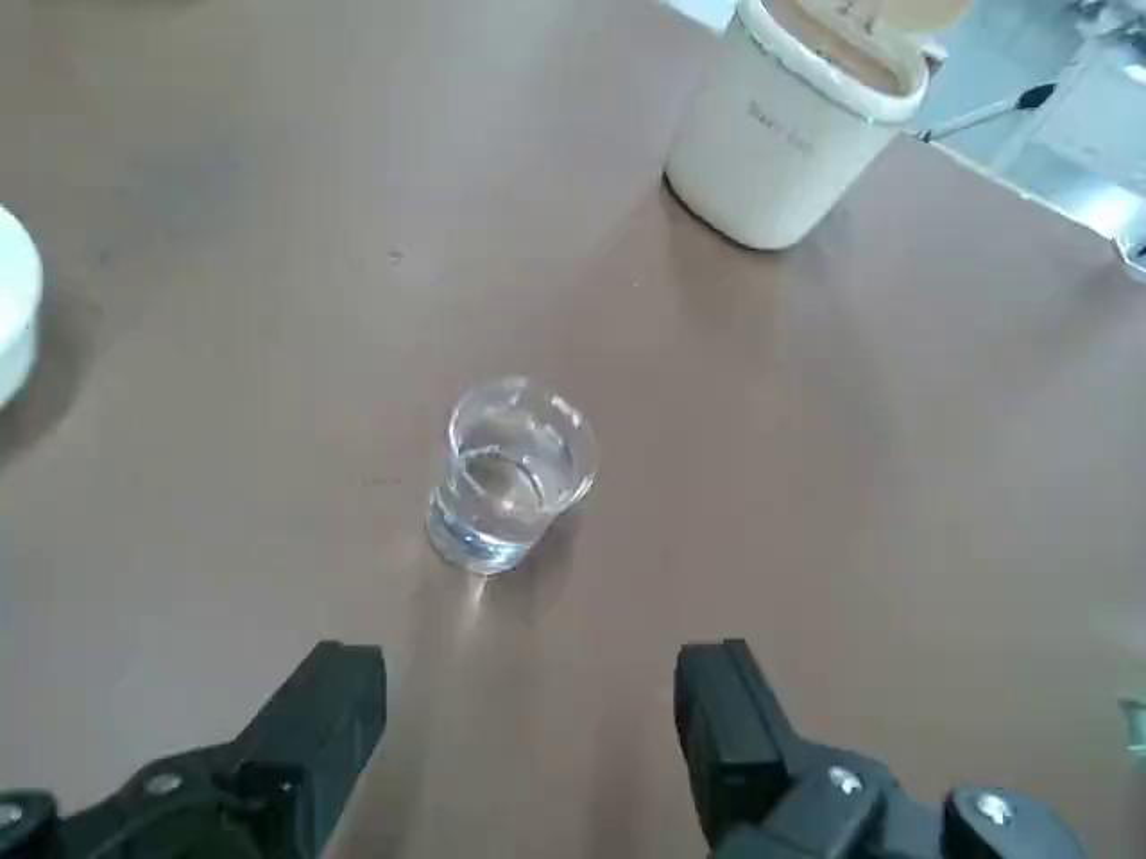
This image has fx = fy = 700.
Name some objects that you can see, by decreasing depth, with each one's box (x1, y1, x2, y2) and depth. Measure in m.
white ceramic canister: [666, 0, 929, 249], 0.413 m
white bowl: [0, 206, 43, 408], 0.258 m

